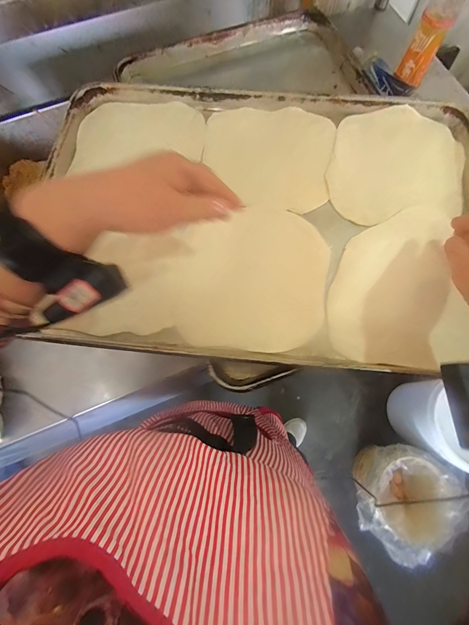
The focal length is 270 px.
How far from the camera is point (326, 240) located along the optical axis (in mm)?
360

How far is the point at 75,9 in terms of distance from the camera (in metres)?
0.419

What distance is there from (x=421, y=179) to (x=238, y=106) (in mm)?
297

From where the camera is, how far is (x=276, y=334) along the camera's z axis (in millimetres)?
337

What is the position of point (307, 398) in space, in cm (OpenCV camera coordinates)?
(34.3, 40.1, 125.2)

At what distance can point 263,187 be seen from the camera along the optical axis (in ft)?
1.246

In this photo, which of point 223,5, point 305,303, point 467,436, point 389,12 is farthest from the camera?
point 389,12

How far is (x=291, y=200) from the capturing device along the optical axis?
1.227 feet

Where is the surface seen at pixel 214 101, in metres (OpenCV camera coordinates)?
(-0.030, -0.334, 0.427)

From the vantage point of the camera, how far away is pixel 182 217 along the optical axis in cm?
24.4

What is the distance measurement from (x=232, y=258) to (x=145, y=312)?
0.131m

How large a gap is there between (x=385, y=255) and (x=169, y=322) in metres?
0.293

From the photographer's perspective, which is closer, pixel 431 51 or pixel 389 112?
pixel 389 112

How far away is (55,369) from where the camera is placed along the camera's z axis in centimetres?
55.1

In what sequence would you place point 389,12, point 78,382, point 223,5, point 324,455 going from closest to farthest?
1. point 78,382
2. point 223,5
3. point 389,12
4. point 324,455

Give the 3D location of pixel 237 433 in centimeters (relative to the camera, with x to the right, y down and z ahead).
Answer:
(0.5, 14.8, 33.5)

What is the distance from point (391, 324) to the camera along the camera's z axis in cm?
32.5

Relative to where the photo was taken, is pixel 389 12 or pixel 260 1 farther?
pixel 389 12

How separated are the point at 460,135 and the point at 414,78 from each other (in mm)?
406

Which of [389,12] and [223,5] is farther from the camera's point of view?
[389,12]

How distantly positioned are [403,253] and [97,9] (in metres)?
0.595

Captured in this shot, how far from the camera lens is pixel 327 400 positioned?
4.050 ft

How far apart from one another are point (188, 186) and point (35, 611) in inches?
11.14
